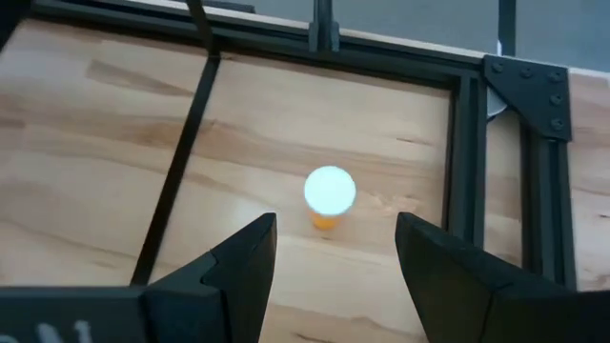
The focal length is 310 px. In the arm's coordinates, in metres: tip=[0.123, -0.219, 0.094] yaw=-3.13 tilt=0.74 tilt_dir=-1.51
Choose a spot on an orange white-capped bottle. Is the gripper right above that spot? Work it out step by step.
Orange white-capped bottle: at (329, 190)
Where the gripper would land: (331, 259)
Offset right in the picture: about -0.002 m
Offset up in the picture: about 0.028 m
Picture right, in the arm's axes = (cos(yaw), sin(yaw)) = (cos(-3.13), sin(-3.13)) = (-1.000, -0.012)
Picture up, in the arm's axes = (-sin(yaw), cos(yaw)) = (0.012, -1.000)
Move = offset right * picture right + offset up * picture up = -0.002 * (-1.000, -0.012) + 0.028 * (0.012, -1.000) = (0.002, -0.028) m
Goal = tip + move = (0.123, -0.219) + (0.002, -0.028) = (0.125, -0.247) m
Length of the move = sqrt(0.002^2 + (-0.028)^2) = 0.028 m
Lined up (within 0.02 m)? 0.028 >= 0.02, so no
